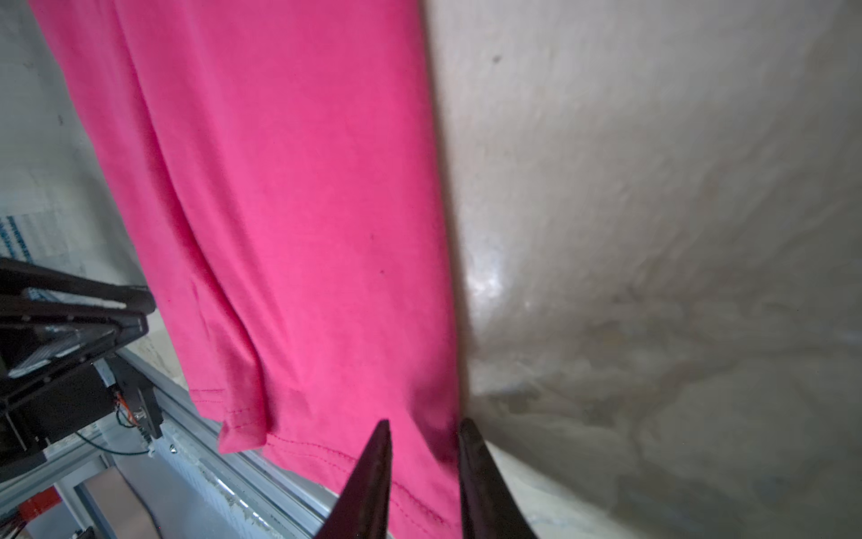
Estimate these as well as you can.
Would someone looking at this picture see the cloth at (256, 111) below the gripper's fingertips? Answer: no
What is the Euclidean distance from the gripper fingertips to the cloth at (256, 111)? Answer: 109 mm
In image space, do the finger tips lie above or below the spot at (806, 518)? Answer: above
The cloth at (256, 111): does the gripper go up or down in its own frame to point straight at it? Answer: up
